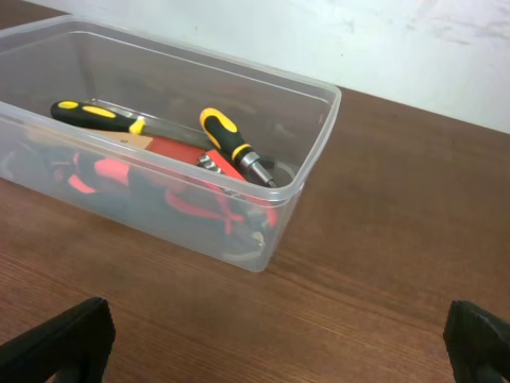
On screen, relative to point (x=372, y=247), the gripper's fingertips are lower.
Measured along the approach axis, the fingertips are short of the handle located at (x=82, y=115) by 0.298 m.
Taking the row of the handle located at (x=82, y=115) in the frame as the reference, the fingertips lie below it.
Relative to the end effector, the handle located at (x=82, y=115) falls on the left.
